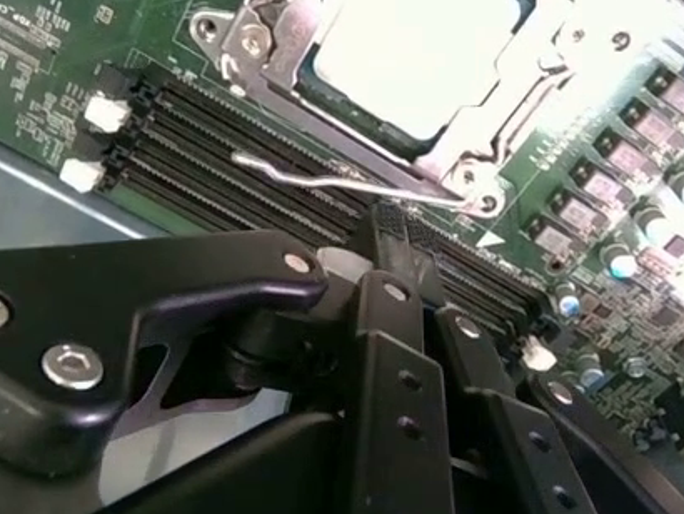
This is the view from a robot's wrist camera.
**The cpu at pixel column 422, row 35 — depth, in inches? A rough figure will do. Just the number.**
7

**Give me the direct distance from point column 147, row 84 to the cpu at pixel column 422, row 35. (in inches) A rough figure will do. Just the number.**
3

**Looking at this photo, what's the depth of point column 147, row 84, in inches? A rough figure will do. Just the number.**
7

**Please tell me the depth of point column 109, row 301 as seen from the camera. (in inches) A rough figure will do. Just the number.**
3

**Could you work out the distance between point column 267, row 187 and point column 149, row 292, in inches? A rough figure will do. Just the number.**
4

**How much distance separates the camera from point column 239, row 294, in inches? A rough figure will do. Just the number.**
4

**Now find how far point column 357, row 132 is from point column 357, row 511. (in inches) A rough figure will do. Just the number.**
5

